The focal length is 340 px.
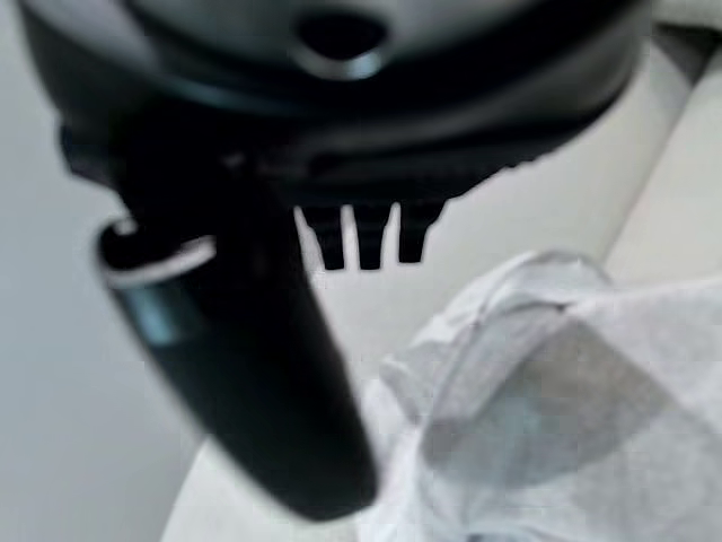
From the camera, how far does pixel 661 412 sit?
95 mm

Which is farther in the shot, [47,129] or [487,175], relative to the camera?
[47,129]

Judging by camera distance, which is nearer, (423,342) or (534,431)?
(534,431)

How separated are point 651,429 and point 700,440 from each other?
0.42 inches

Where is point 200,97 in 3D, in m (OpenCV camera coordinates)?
(-0.022, -0.026, 0.047)

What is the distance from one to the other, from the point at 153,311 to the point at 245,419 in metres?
0.03

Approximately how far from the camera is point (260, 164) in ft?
0.18

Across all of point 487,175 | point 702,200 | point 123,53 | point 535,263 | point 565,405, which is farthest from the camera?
point 702,200

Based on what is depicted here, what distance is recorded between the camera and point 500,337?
0.14 meters

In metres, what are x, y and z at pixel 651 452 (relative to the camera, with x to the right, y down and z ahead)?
(0.079, 0.046, 0.092)

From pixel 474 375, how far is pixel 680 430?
0.06 m

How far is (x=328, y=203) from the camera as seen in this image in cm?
7.5

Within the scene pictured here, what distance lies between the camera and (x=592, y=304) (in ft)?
0.40

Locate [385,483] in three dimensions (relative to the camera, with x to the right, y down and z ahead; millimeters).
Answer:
(11, 92, 155)

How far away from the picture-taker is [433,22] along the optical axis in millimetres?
46

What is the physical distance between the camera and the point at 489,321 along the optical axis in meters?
0.17

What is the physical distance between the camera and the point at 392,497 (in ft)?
0.48

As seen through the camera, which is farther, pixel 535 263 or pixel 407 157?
pixel 535 263

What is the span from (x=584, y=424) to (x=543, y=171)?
0.56 metres

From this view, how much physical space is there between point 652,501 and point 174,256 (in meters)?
0.13

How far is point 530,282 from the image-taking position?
0.607 feet

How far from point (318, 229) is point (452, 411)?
0.290 feet

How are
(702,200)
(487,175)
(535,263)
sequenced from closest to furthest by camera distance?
(487,175)
(535,263)
(702,200)
